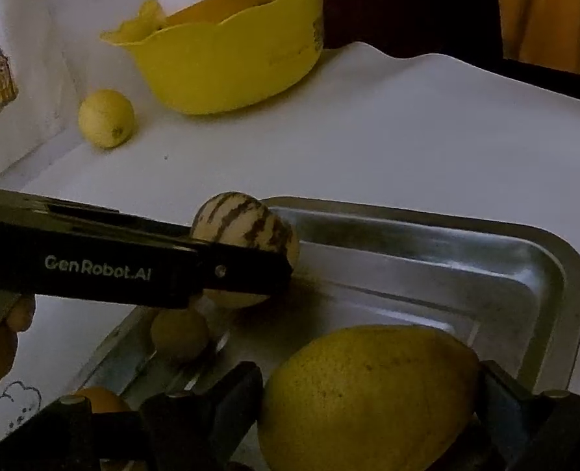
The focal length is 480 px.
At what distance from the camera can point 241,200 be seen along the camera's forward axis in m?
0.219

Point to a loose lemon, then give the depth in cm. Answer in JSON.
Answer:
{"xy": [106, 119], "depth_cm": 42.0}

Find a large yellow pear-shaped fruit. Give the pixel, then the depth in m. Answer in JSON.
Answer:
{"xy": [363, 412], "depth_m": 0.111}

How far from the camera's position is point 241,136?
15.17 inches

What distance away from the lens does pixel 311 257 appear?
25.1cm

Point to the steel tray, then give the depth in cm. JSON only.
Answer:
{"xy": [493, 257], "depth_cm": 20.0}

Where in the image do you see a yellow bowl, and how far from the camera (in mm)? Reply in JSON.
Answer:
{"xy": [233, 62], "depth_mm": 364}

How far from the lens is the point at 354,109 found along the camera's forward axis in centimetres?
37.2

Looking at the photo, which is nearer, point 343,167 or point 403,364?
point 403,364

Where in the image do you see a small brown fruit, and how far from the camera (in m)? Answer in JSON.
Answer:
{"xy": [179, 333], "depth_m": 0.215}

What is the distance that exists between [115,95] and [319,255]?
11.71 inches

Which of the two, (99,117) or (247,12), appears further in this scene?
(99,117)

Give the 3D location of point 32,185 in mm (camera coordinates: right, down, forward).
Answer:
(-261, -51, 438)

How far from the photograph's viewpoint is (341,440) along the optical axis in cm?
11.0

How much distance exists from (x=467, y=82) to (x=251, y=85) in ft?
0.586

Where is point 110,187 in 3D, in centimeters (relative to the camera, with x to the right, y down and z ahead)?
(-15.1, -4.1, 38.5)

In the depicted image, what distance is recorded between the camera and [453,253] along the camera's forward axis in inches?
8.35

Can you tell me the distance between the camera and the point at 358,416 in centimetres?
11.1

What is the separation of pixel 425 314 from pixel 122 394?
0.492ft

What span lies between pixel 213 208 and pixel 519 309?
0.139 metres

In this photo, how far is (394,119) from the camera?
0.346 metres

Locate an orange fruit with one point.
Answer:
[103, 401]

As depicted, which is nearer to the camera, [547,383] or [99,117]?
[547,383]
